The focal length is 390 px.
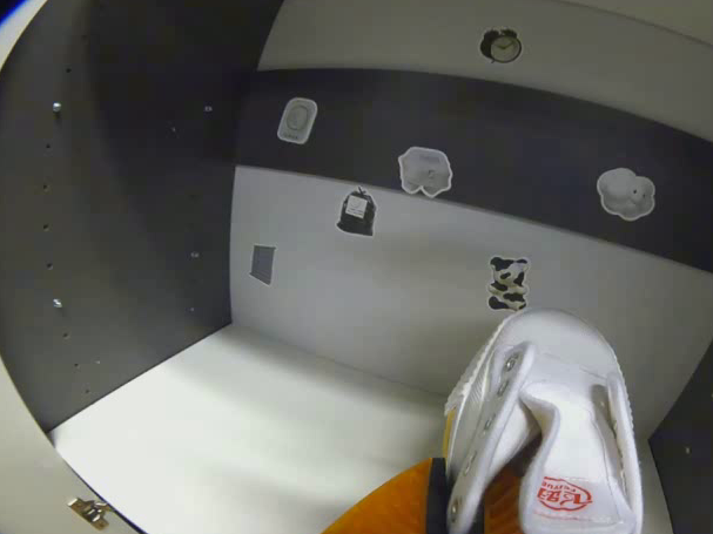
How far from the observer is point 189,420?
0.274m

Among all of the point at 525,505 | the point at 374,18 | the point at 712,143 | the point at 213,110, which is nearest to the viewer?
the point at 525,505

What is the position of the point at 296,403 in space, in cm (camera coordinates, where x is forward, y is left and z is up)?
(31.6, 6.0, -13.6)

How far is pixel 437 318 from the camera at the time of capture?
319mm

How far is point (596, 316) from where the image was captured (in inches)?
9.96

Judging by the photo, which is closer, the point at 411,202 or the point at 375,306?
the point at 411,202

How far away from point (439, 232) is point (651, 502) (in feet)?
1.056

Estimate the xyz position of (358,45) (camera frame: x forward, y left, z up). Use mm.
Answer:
(285, 13, 228)

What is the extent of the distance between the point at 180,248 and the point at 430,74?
0.285m

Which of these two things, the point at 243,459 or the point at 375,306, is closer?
the point at 243,459

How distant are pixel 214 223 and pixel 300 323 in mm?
151

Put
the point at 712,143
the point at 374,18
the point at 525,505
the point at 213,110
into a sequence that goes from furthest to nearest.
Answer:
1. the point at 213,110
2. the point at 374,18
3. the point at 712,143
4. the point at 525,505

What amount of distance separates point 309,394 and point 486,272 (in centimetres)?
20.3

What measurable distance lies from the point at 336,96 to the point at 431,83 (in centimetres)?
8.7

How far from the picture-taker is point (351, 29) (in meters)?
0.284

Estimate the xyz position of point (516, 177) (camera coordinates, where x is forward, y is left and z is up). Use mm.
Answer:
(258, -117, 79)

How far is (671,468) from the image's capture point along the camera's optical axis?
0.185 m

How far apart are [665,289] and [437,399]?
238 mm

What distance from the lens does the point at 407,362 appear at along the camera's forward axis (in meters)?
0.347

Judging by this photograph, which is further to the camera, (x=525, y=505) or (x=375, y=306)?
(x=375, y=306)

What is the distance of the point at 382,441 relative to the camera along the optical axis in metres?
0.274

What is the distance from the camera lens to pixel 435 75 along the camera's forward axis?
0.868 feet

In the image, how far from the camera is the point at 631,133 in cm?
20.6
